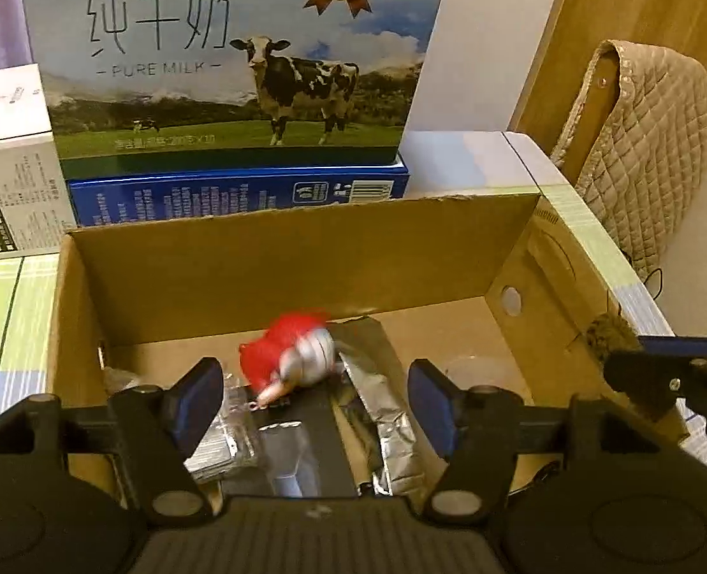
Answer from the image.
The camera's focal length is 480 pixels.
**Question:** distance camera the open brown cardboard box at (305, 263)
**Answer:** about 31.9 centimeters

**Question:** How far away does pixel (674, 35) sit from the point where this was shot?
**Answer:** about 55.3 centimeters

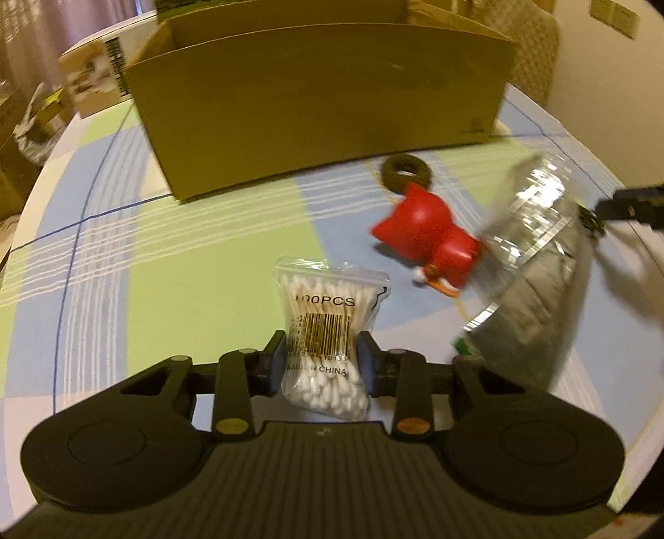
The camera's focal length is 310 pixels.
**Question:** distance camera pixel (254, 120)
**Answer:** about 20.7 centimeters

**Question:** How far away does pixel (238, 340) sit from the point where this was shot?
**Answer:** about 17.7 centimeters

